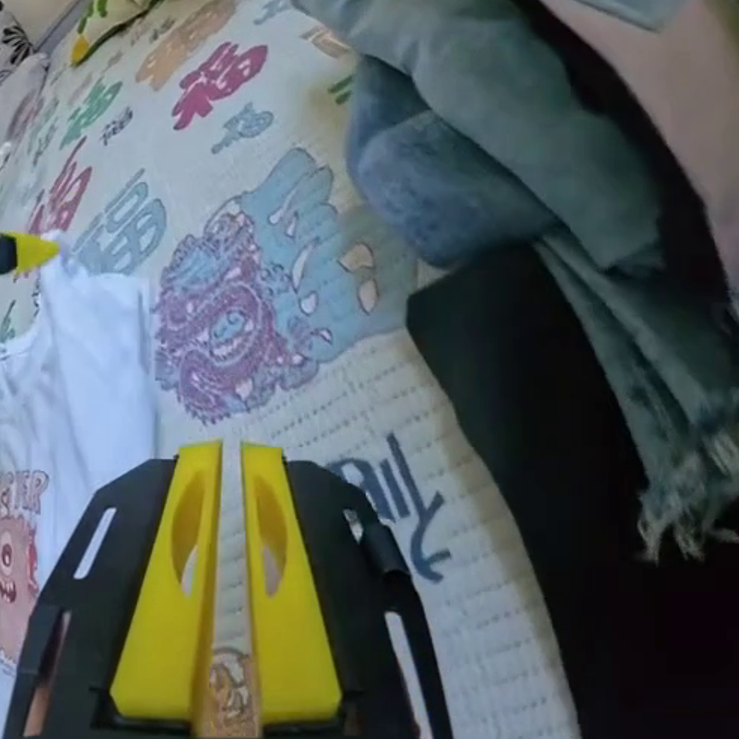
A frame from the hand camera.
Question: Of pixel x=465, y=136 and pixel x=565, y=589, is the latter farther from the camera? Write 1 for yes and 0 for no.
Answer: 0

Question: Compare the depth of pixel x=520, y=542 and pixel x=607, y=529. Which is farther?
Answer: Pixel x=520, y=542

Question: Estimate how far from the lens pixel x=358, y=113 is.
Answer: 0.212 m

